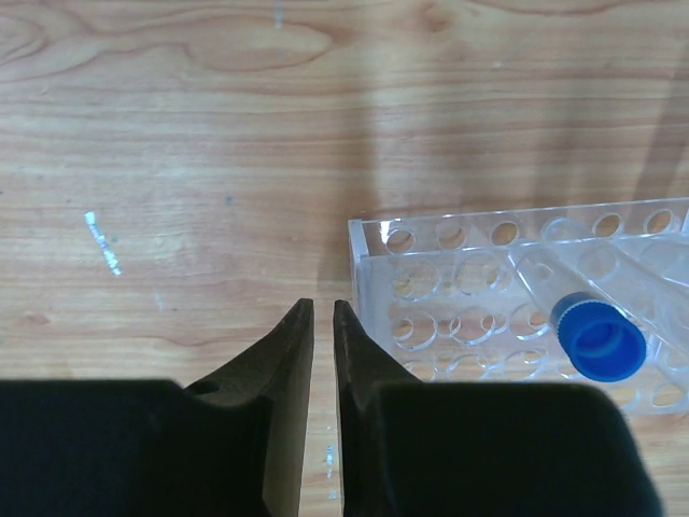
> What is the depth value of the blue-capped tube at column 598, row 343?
Somewhere near 140 mm.
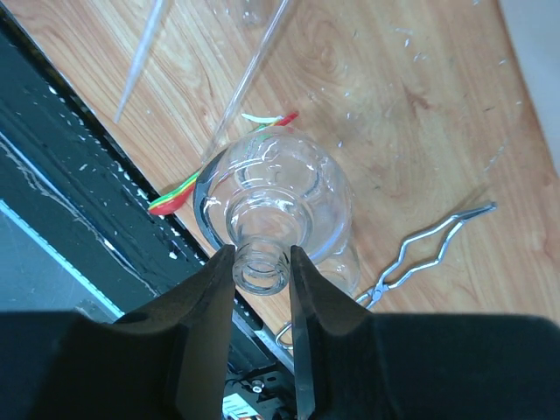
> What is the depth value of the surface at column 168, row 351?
Somewhere near 53 mm.
